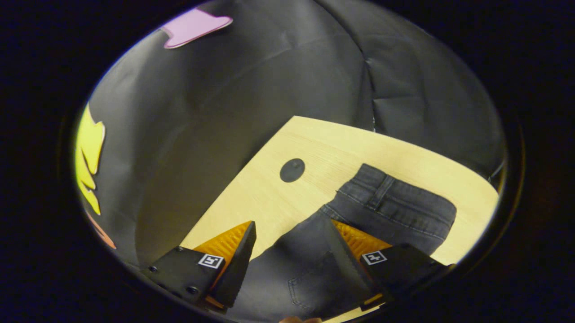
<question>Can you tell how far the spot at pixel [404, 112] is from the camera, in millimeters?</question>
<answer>485 mm</answer>
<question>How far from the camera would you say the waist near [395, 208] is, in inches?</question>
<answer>4.8 in</answer>
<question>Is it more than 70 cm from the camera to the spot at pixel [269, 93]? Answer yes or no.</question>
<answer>no</answer>
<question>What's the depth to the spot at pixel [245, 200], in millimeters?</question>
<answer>314 mm</answer>
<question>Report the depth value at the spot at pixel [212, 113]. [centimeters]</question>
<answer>26.8 cm</answer>
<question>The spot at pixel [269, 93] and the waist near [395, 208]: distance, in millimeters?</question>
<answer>384 mm</answer>
